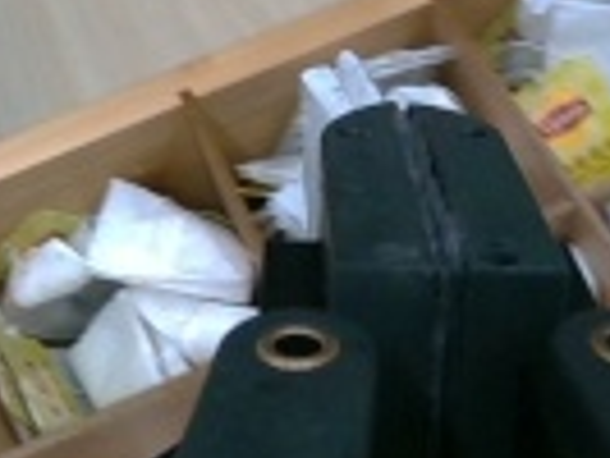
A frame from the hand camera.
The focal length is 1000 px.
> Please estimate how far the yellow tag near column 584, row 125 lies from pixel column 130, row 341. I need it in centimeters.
12.4cm
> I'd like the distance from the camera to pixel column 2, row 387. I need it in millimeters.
231mm
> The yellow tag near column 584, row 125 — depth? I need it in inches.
9.8in
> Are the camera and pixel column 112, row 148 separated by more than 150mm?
Yes
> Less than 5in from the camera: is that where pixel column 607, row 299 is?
No
